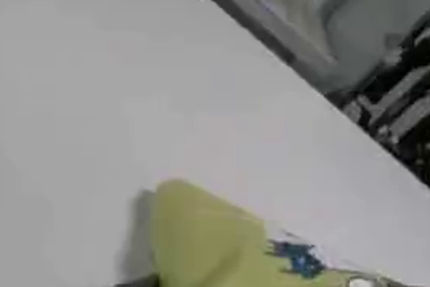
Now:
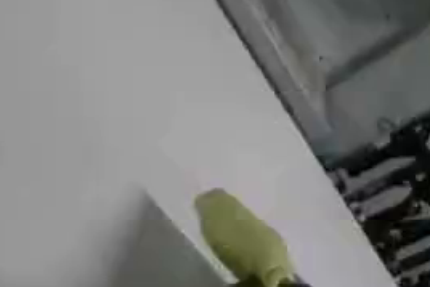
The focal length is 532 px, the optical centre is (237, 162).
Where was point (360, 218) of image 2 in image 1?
[392, 142]
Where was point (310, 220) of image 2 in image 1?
[329, 157]
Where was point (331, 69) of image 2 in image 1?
[323, 1]
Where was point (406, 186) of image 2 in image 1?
out of view
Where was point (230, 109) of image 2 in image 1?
[216, 71]
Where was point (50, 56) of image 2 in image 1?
[5, 72]
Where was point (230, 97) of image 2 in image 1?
[213, 59]
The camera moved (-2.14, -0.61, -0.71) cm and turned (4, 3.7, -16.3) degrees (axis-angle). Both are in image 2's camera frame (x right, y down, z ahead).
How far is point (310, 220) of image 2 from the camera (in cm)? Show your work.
Same point in image 1: (329, 157)
Lens distortion: small
Without the rotation = (329, 157) rotated by (-4, -3.7, 16.3) degrees = (287, 215)
Parallax in x = 287 − 310 = -23 px
Pixels from centre = 287 − 237 = 50 px
Depth = (focal length × move right − pixels from centre × move ahead) / parallax = (532 × (-2.14) − 50 × (-0.71)) / (-23) = (-1138.48 − (-35.5)) / (-23) = -1102.98 / (-23) = 48.0 cm
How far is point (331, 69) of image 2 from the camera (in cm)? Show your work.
Same point in image 1: (323, 1)
Lens distortion: small
Without the rotation = (323, 1) rotated by (-4, -3.7, 16.3) degrees = (323, 67)
Parallax in x = 323 − 331 = -8 px, too small to triangulate
Depth by eye ≈ 138.0 cm
